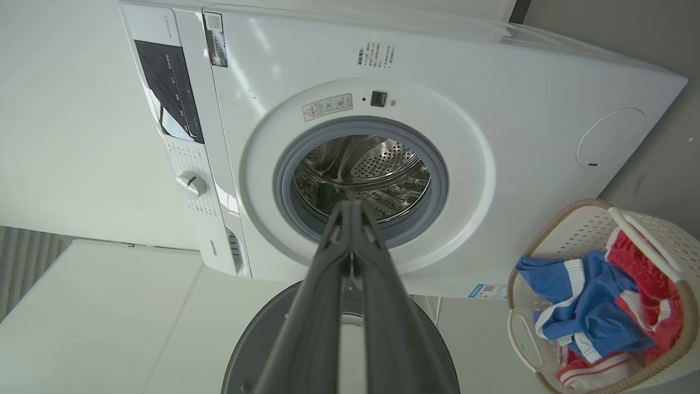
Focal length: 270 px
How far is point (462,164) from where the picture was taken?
484 mm.

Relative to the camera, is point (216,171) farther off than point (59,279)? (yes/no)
No.

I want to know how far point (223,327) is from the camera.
991 mm.

